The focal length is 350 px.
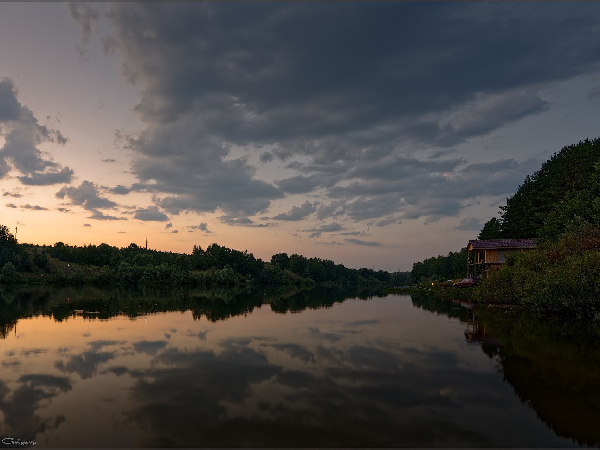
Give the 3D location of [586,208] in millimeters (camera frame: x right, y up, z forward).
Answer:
(36299, 2095, 44838)

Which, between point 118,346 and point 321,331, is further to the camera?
point 321,331

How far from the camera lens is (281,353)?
16.6m

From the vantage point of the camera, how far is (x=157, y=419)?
9120 millimetres

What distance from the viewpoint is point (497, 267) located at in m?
58.4

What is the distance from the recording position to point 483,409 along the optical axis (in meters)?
9.94

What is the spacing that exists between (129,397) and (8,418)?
2850mm

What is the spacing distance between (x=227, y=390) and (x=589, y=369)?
44.9 feet

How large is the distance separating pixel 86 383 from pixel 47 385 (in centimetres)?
114

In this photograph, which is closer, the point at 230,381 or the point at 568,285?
the point at 230,381

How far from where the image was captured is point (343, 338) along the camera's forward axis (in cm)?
2058

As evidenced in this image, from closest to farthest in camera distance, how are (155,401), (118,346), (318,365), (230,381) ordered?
(155,401) < (230,381) < (318,365) < (118,346)

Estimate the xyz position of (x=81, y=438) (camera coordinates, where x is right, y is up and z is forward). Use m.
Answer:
(-5.01, -4.89, 8.13)

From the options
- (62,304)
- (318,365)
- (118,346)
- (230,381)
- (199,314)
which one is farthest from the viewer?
(62,304)

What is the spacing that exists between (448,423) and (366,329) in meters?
15.2

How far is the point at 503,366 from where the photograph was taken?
14.4 m

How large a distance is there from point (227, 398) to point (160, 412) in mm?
1889

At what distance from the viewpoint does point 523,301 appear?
31097 millimetres

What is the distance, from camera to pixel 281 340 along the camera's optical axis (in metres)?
20.0

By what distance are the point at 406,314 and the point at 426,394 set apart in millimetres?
24036

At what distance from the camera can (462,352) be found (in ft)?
56.0

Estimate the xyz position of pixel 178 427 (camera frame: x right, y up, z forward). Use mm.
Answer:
(-2951, -4931, 8633)

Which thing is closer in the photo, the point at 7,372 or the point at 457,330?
the point at 7,372
